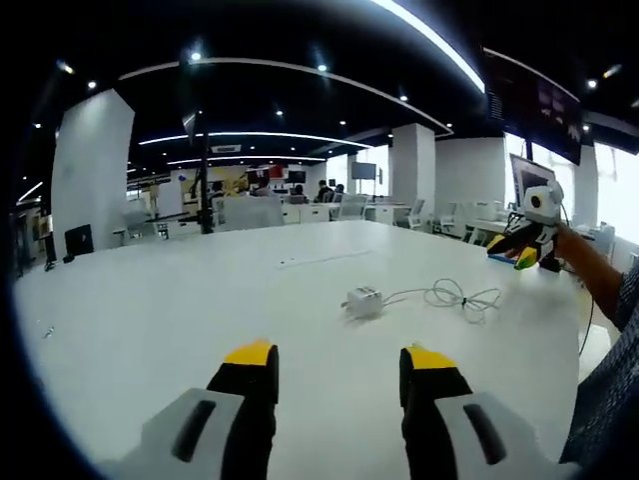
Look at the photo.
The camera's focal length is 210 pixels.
Checking: how far is the surface at (x=454, y=206) from my camera right now? Reply in plain English.
Answer: I'd estimate 13 feet.
the depth at the surface at (x=298, y=178)? Reply in plain English.
Answer: It's roughly 18 feet from the lens.
Need depth of the surface at (x=302, y=67) from the camera. Reply in plain English.
Answer: Depth: 6 feet.
How far back from the lens is the surface at (x=484, y=148)? Reply in plain English.
Answer: It's roughly 11 feet from the lens.
Give me the direct distance from the surface at (x=302, y=67) to the surface at (x=298, y=178). Reply in plain English.
Answer: Roughly 12 feet in a straight line.
How far does the surface at (x=454, y=206) sit from the surface at (x=389, y=355)? Reply in plain English.
Answer: The distance is about 15 feet.
Please verify whether the lens is less than 0.29 feet from the surface at (x=389, y=355).
Answer: No
